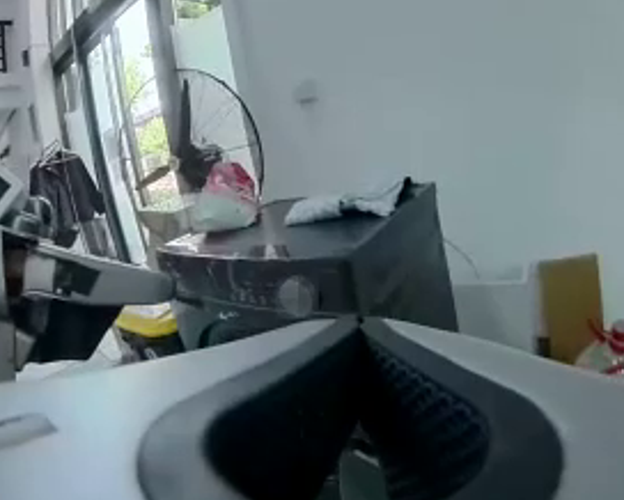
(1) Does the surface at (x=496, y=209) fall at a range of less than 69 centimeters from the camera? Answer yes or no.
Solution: no
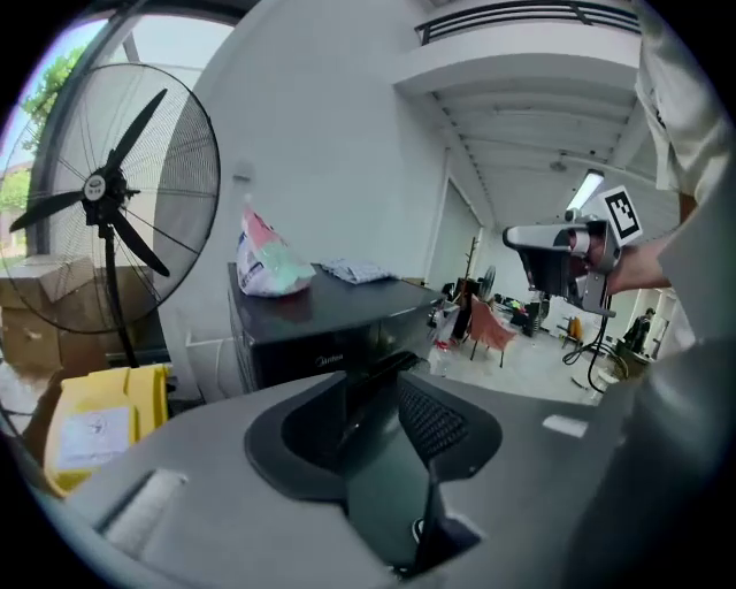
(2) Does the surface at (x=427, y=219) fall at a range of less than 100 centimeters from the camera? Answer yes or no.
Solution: no
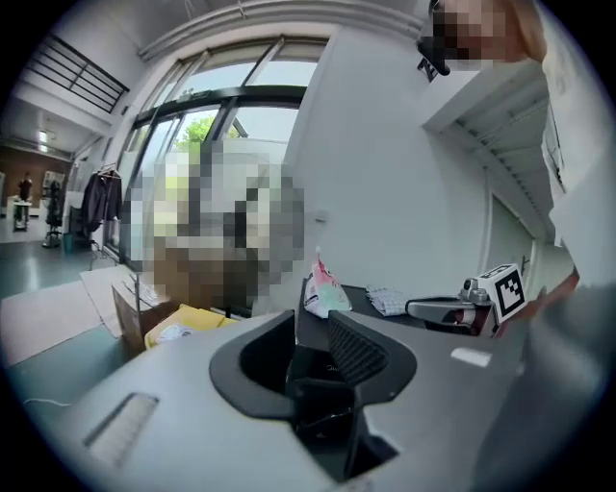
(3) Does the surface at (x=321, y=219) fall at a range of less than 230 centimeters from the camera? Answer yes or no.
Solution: yes
